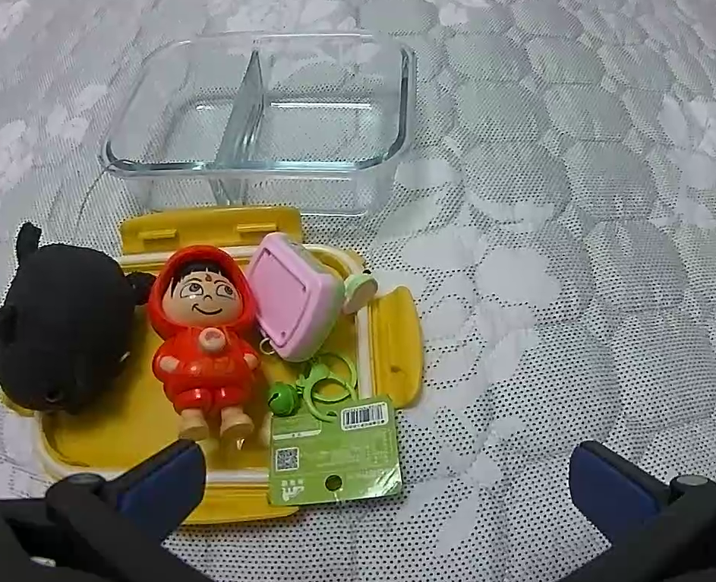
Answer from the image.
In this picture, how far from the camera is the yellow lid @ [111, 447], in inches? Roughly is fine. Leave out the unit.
10
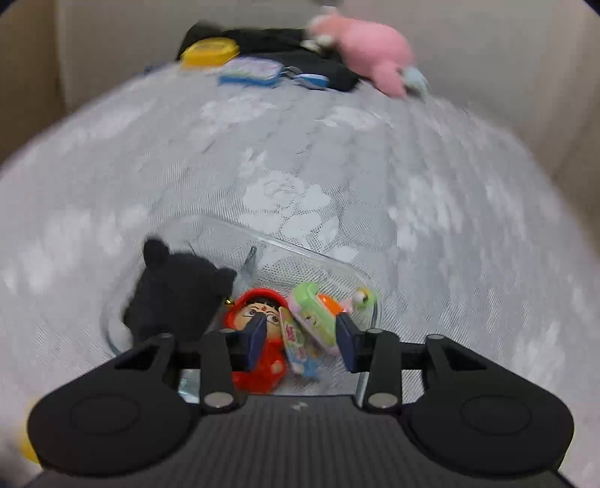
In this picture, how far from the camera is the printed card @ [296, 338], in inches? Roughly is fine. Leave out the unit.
8
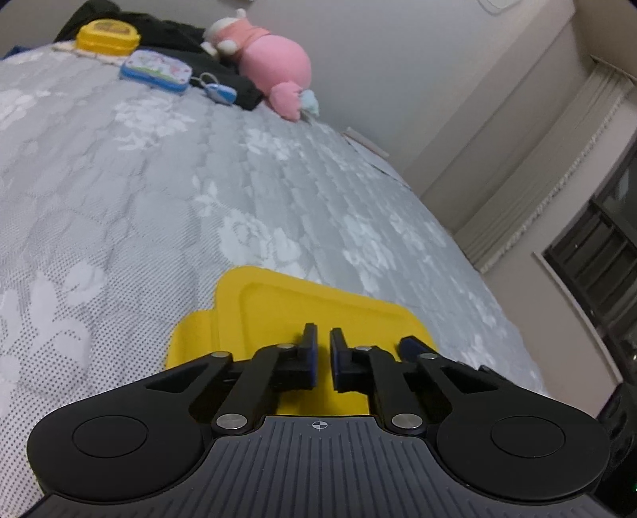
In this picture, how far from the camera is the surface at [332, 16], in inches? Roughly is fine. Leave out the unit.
35
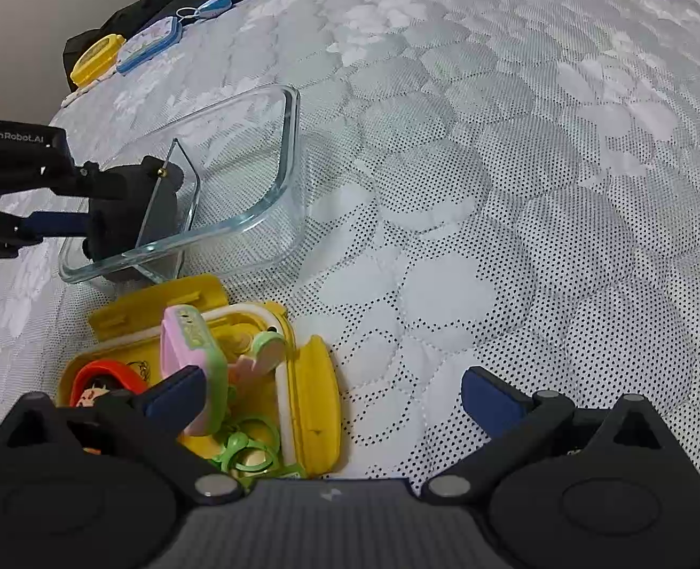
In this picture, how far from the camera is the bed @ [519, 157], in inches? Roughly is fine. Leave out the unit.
9
